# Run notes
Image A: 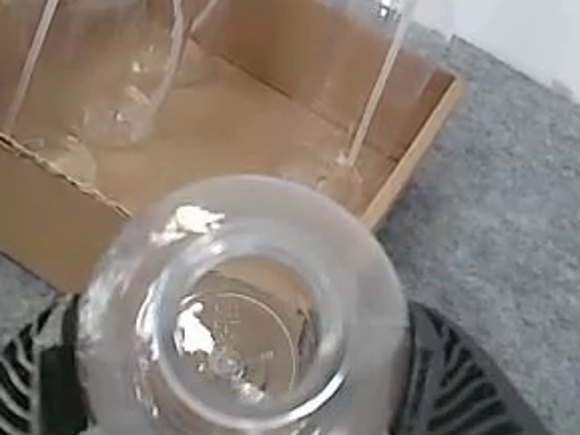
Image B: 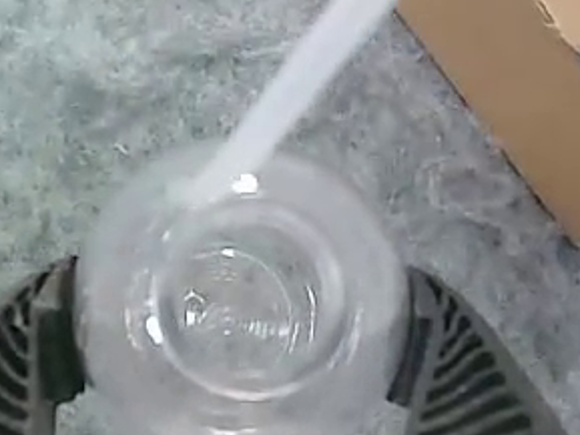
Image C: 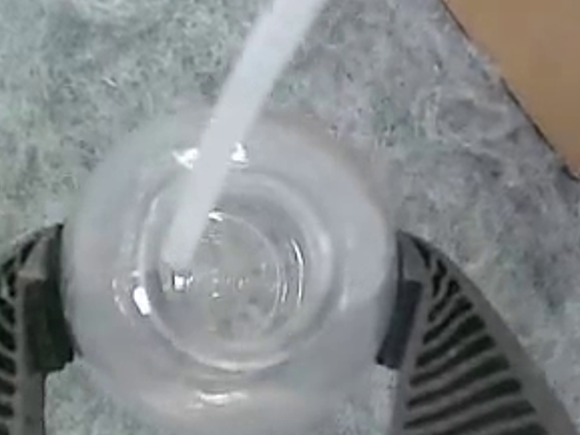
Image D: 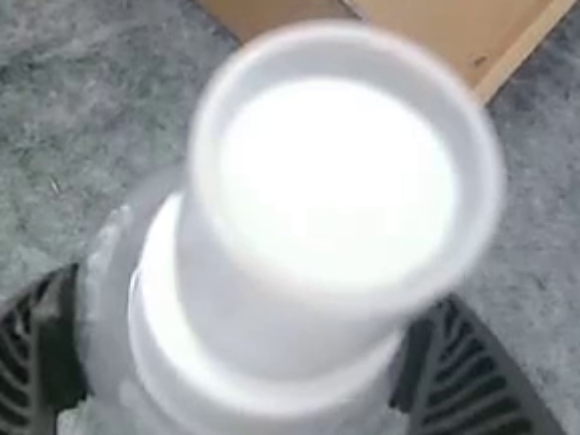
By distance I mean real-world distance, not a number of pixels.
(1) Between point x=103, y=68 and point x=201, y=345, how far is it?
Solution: Close to 17.3 centimetres.
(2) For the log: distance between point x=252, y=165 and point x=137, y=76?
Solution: Around 18.7 centimetres.
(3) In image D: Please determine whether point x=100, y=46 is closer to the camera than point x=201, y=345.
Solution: No
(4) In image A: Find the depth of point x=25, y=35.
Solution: Close to 28.4 centimetres.
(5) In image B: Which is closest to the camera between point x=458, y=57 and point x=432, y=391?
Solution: It looks like point x=432, y=391 is nearer.
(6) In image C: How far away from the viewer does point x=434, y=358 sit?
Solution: It's 11.5 centimetres away.
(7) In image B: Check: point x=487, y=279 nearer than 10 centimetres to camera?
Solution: No
